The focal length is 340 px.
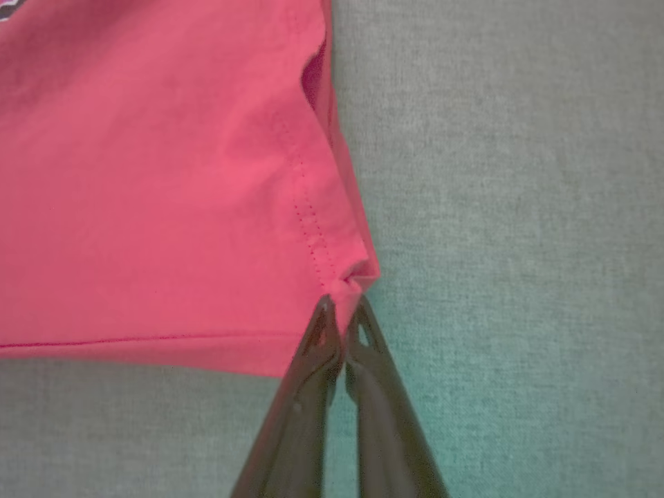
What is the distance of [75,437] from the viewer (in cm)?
12.2

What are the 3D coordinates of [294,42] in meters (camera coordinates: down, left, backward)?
(-0.086, 0.016, -0.149)

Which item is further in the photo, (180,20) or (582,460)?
(180,20)

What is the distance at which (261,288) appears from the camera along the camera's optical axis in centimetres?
12.2

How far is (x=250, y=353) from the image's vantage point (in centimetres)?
11.8

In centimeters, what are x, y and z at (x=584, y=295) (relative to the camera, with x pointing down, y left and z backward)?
(1.8, -9.9, -12.9)

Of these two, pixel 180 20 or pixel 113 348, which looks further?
pixel 180 20

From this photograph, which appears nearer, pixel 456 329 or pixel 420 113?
pixel 456 329

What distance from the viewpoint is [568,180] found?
0.142m

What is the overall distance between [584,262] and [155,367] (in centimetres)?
17.2

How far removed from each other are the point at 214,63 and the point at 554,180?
149 millimetres

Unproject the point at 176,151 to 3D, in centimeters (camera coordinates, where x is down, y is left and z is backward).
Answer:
(-3.8, 6.1, -13.8)

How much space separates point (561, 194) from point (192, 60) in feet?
0.531

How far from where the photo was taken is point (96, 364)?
127 millimetres

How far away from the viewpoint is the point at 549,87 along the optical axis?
15.4 cm

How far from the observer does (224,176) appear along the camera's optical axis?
134mm

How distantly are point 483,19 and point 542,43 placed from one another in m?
0.030

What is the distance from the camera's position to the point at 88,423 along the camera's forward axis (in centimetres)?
12.3

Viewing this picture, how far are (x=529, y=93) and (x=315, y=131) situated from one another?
0.325 feet

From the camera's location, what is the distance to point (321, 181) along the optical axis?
12.8 centimetres

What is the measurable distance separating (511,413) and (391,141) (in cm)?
11.6
